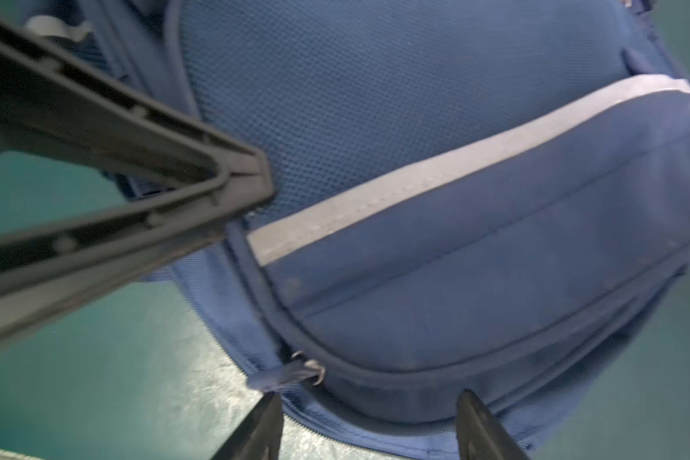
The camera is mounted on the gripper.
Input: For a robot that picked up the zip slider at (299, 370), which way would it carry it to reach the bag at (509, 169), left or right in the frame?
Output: right
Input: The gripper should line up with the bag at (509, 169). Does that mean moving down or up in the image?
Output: up
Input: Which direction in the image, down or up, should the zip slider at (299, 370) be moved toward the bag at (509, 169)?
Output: up
